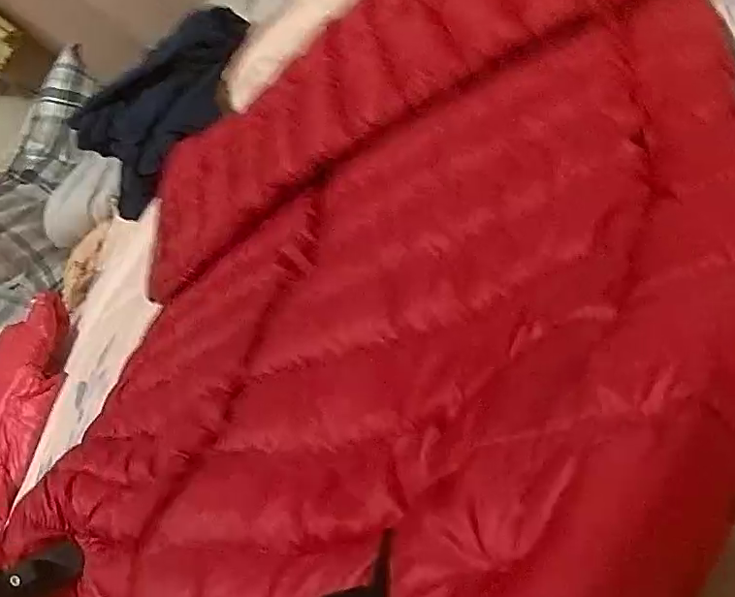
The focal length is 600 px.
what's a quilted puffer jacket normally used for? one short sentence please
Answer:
it's worn to keep warm in cold weather.
Tell me the depth offset from the spot at <297, 86> to the spot at <212, 97>.
Answer:
About 39 centimetres further away.
Range to the dark navy garment @ <173, 89>?
Answer:
Roughly 75 centimetres from the viewpoint.
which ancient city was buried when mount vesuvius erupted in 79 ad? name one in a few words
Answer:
pompeii, in italy
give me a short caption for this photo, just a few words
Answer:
puffy jacket spread out among other clothes
Which has the larger depth value, the spot at <563, 294> or the spot at <556, 566>?
Answer:
The spot at <563, 294> lies farther out.
Give me the depth of the spot at <97, 95>.
Answer:
Looks like 82 centimetres.
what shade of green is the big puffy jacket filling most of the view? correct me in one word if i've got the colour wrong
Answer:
red
